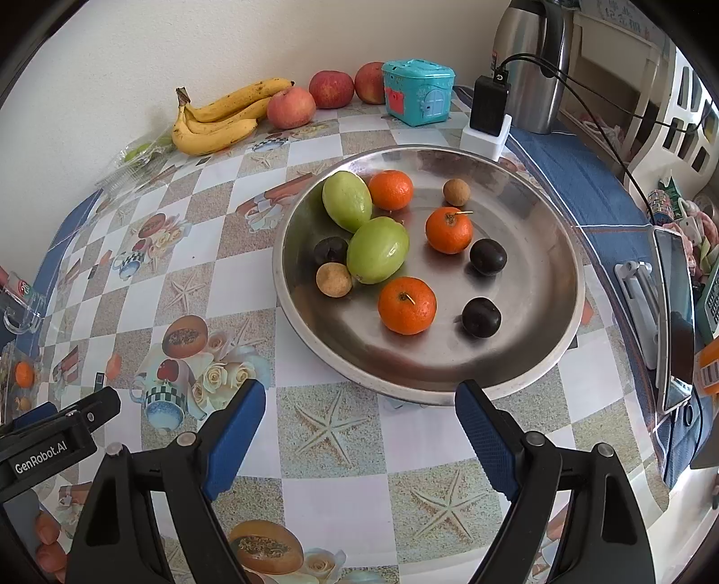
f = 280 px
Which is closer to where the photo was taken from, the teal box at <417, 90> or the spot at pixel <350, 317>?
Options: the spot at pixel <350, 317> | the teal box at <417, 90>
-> the spot at pixel <350, 317>
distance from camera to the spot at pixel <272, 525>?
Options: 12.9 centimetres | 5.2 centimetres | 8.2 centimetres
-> 12.9 centimetres
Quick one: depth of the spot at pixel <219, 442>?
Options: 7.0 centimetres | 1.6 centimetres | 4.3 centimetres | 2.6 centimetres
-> 7.0 centimetres
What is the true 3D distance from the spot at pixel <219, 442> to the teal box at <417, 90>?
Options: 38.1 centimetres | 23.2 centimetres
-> 38.1 centimetres
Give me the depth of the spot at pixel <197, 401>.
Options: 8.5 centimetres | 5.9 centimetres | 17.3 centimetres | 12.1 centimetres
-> 17.3 centimetres
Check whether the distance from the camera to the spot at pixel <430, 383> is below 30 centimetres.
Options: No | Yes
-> Yes
